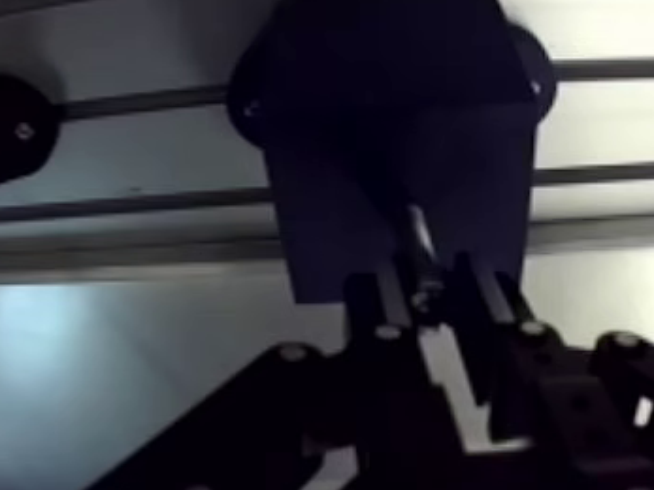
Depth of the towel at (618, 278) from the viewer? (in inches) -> Not visible
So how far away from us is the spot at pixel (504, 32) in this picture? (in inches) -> 8.1
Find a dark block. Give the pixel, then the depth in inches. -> (391, 95), 7.4 inches
